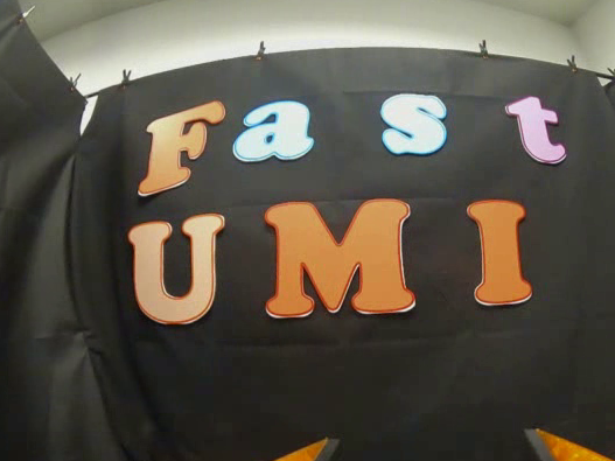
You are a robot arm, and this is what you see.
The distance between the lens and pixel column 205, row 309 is 1.006 meters.
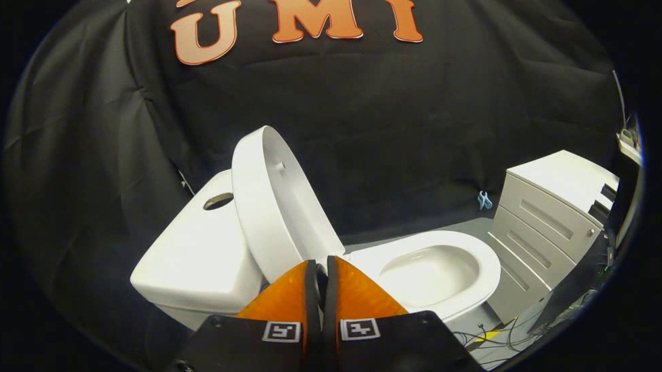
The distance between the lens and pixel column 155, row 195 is 0.731 meters.
